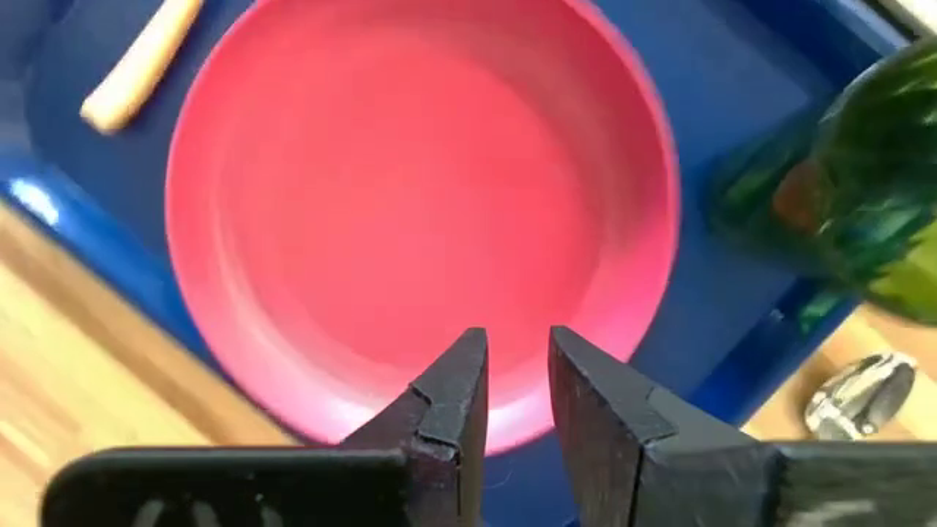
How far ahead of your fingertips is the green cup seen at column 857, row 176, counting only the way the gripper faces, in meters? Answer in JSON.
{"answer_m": 0.053}

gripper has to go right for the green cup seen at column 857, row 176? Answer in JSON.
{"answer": true}

